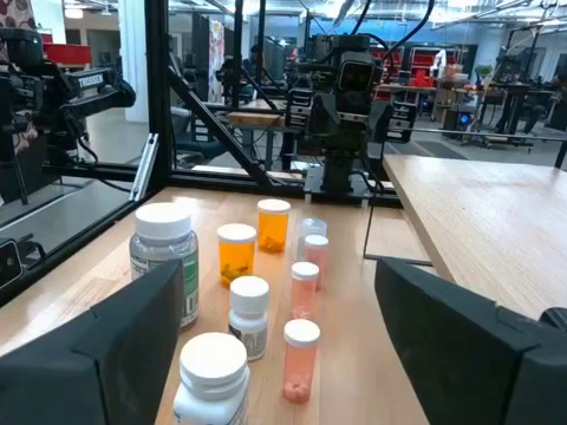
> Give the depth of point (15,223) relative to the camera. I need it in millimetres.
2264 mm
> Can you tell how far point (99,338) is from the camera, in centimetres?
6.0 cm
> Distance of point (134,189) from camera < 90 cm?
yes
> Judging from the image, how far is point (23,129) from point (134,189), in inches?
9.3 in
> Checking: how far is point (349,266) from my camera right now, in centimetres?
50.9 cm
